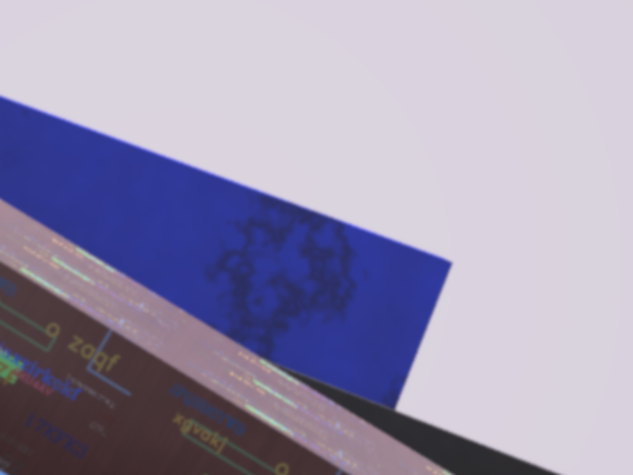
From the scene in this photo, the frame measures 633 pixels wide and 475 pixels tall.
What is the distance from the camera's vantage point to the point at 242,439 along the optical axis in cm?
73.4

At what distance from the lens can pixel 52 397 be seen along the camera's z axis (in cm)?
73.4

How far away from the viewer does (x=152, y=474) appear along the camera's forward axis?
735mm

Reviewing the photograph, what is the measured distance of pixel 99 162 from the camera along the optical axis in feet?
5.117

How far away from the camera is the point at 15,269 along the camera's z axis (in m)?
0.736

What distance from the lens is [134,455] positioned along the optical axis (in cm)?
73.4
